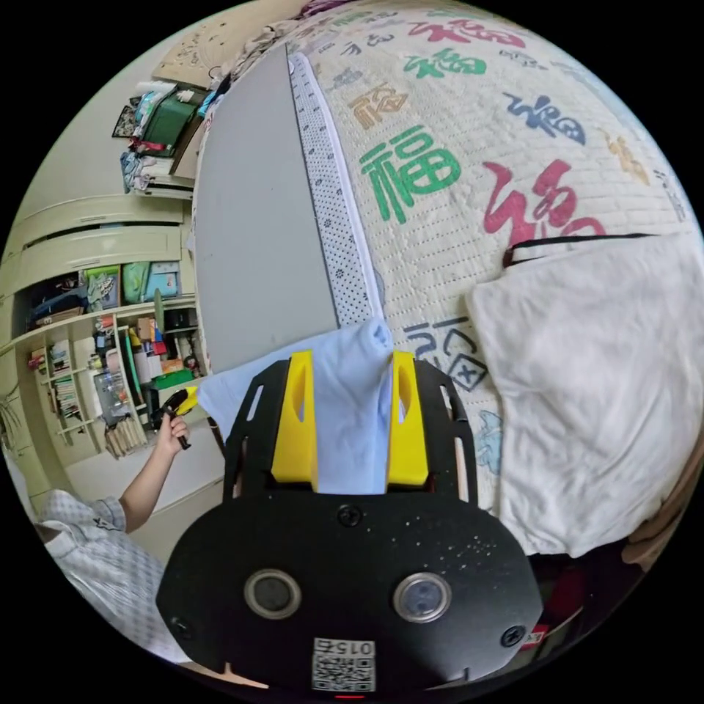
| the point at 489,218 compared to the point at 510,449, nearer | The point at 489,218 |
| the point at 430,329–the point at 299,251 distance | 8 inches |
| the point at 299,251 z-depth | 11 inches |
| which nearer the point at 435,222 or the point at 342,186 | The point at 435,222 |
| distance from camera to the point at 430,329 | 8 inches |
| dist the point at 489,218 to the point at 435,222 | 2 inches |
